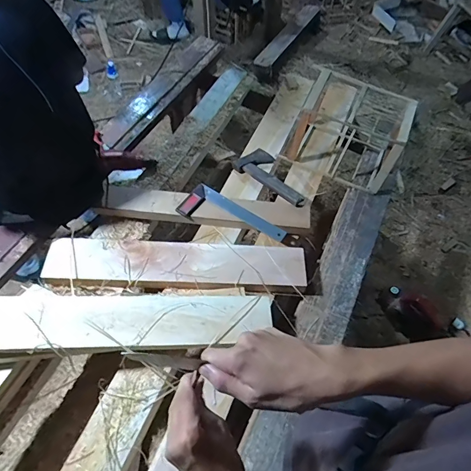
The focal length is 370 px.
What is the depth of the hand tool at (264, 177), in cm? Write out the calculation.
Opposite edges: (235, 161), (305, 203)
Physical size across the line of sight: about 26.1 cm
Size in pixels = sqrt((305 - 235)^2 + (203 - 161)^2) = 82 px
Depth = focal length * physical size / size in pixels = 370 * 26.1 / 82 = 117.8 cm
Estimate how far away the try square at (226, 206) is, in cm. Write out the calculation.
Opposite edges: (192, 191), (280, 242)
Physical size across the line of sight: about 29.9 cm
Size in pixels = sqrt((280 - 192)^2 + (242 - 191)^2) = 102 px
Depth = focal length * physical size / size in pixels = 370 * 29.9 / 102 = 108.5 cm
